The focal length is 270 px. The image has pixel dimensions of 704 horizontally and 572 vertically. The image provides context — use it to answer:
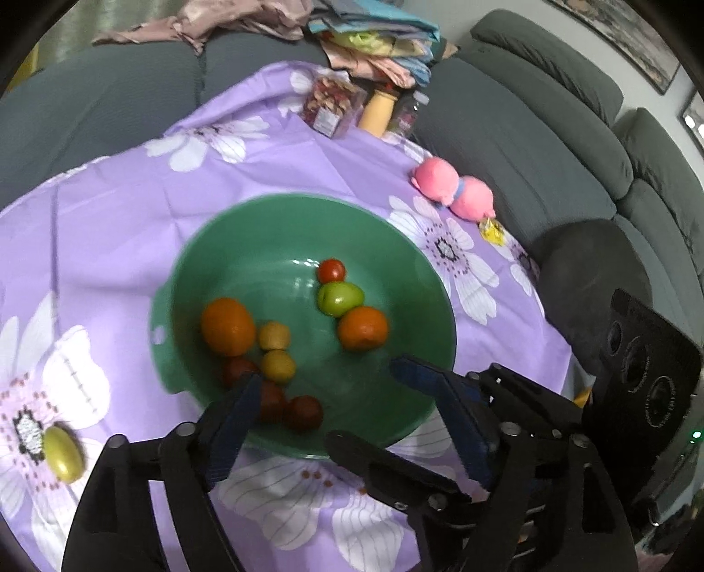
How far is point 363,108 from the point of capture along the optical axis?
544 mm

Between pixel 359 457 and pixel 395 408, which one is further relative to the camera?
pixel 395 408

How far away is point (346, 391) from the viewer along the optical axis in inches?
8.66

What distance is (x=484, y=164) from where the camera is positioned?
1.735ft

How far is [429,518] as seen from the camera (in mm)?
65

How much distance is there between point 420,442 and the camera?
21.5cm

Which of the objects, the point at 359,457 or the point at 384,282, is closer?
the point at 359,457

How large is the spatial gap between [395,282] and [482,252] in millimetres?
315

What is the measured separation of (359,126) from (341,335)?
565mm

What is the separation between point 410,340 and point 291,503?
165 mm

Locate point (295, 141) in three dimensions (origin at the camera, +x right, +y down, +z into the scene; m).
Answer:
(-0.087, -0.250, 0.365)

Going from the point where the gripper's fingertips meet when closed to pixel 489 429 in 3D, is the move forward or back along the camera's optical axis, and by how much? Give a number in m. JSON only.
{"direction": "back", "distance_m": 0.059}

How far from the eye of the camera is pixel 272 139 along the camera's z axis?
0.357 m

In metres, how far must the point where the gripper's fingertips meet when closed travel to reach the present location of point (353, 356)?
0.110

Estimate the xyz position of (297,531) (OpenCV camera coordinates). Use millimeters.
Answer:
(-35, 150, 127)

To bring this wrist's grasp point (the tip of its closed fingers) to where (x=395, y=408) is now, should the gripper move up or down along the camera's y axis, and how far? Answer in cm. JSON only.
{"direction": "down", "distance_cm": 4.2}

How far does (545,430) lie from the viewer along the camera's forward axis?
100mm

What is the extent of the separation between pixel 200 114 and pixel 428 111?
20.29 inches

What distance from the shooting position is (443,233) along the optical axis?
1.406 ft

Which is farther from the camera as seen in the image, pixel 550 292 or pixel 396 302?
pixel 550 292

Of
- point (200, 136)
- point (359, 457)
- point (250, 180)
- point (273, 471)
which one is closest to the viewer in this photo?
point (359, 457)

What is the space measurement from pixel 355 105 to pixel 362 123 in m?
0.141

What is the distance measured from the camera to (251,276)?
23.1 centimetres

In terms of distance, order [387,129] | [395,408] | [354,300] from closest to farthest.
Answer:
[395,408] → [354,300] → [387,129]

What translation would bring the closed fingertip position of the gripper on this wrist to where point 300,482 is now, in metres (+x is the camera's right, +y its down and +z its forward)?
(-0.033, 0.083, 0.016)

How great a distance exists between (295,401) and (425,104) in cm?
67.9

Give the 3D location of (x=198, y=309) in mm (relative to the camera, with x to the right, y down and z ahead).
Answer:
(-112, 6, 177)
